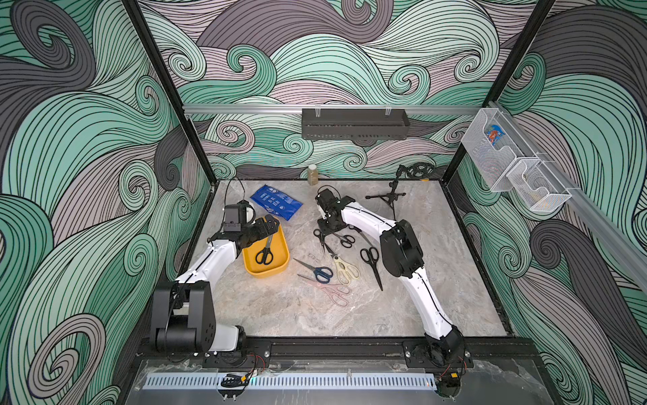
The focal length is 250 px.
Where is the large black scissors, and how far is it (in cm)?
(366, 255), 96.9 cm
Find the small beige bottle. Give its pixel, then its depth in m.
(312, 173), 1.157 m
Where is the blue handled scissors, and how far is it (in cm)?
(322, 274), 91.2 cm
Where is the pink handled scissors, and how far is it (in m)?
(337, 292), 0.871 m
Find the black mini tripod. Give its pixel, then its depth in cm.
(391, 196), 107.6 cm
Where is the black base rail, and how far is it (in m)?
(493, 353), 0.759 m
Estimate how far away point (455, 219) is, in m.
1.088
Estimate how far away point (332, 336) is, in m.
0.792
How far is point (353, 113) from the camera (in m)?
0.970
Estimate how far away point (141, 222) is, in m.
0.774
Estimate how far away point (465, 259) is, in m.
0.961
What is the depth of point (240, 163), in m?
1.195
